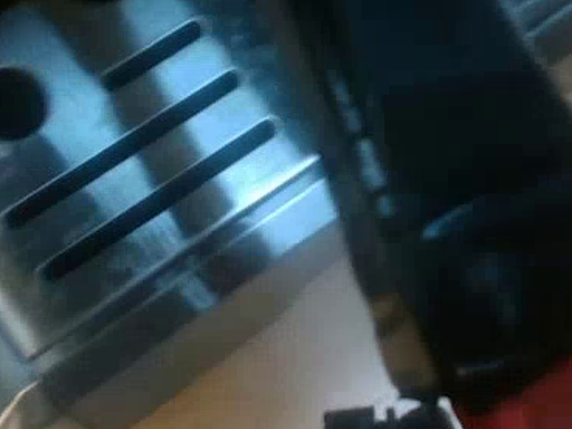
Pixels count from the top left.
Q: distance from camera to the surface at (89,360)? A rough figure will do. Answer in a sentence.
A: The surface at (89,360) lies at roughly 0.23 m from the camera.
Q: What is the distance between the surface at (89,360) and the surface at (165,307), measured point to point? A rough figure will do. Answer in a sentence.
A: In the real scene, the surface at (89,360) and the surface at (165,307) are separated by 0.02 m, point to point.
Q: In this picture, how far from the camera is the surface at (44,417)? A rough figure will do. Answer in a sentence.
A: From the lens, the surface at (44,417) is about 0.23 m away.
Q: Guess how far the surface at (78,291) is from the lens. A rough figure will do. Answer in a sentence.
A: The camera is separated from the surface at (78,291) by 0.23 m.
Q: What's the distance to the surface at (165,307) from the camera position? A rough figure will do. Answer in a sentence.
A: The z-distance from the camera to the surface at (165,307) is 0.24 m.
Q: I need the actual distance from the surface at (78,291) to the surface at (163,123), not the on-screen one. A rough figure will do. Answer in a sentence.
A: The Euclidean distance from the surface at (78,291) to the surface at (163,123) measures 0.05 m.
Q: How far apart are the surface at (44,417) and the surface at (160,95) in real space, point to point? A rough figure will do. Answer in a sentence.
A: The direct distance between the surface at (44,417) and the surface at (160,95) works out to 0.08 m.
